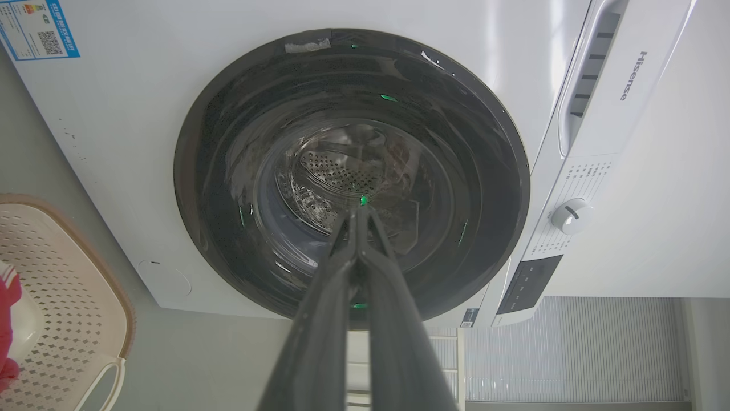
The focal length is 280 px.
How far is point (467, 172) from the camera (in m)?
0.38
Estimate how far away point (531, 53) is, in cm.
32.1
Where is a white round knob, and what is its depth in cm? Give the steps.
Location: (571, 216)
Opposite edges: (561, 230), (585, 201)
Size in the image = sqrt((585 - 561)^2 + (230 - 201)^2) = 38 px
Real size ≈ 5.8 cm
Distance = focal length * real size / size in the image = 280 * 5.8 / 38 = 42.7 cm
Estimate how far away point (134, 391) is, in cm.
56.2
